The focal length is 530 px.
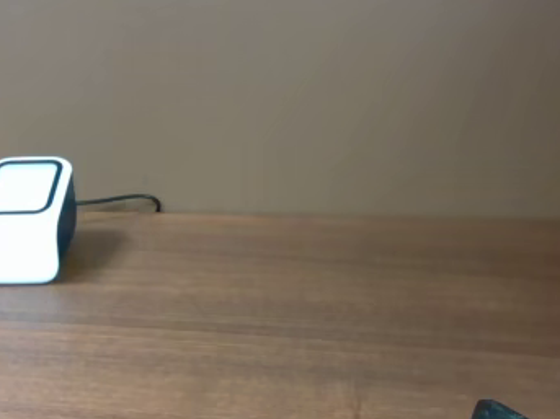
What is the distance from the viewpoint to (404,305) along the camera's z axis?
0.466 meters

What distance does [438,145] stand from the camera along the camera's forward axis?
2.004 ft

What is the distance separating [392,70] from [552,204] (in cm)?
24.7

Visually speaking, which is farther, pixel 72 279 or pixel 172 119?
pixel 172 119

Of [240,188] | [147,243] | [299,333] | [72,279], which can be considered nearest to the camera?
[299,333]

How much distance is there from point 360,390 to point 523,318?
0.570 feet

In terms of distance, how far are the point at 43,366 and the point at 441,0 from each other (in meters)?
0.494

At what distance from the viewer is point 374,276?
511mm

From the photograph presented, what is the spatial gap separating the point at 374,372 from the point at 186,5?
1.295 ft

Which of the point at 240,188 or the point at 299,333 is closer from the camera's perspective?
the point at 299,333

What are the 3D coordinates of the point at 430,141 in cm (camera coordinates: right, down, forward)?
(16.2, -7.5, 60.9)

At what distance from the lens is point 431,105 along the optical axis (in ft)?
1.943

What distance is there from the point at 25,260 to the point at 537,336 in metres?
0.433

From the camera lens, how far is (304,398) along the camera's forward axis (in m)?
0.356

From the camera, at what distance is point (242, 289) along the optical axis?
1.569 feet

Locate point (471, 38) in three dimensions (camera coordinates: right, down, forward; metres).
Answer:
(0.189, -0.172, 0.565)

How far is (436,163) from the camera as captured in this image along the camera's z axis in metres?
0.620

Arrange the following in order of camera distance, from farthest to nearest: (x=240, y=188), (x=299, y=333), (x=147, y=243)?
(x=240, y=188) → (x=147, y=243) → (x=299, y=333)

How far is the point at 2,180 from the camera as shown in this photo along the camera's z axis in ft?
1.621

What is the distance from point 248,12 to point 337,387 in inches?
14.75

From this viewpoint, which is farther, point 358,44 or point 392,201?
point 392,201

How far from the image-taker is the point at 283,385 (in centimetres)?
36.6

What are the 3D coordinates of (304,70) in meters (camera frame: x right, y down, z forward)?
(0.024, -0.146, 0.572)
